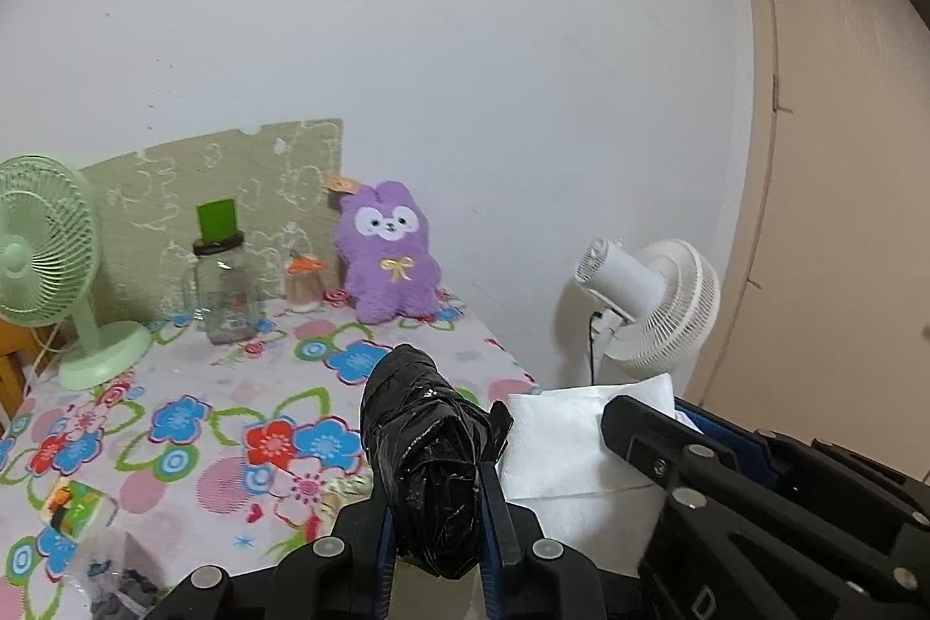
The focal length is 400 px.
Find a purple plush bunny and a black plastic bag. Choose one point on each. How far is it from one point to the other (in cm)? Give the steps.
Purple plush bunny: at (383, 230), depth ≈ 53.2 cm
Black plastic bag: at (426, 440), depth ≈ 11.1 cm
Offset in the image plane ≈ 22.1 cm
Depth offset = 53.2 - 11.1 = 42.1 cm
Distance = sqrt(offset in the image plane^2 + depth offset^2) = sqrt(22.1^2 + 42.1^2) = 47.5 cm
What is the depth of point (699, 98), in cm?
64.8
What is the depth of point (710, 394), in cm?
104.6
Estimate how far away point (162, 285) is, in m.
0.54
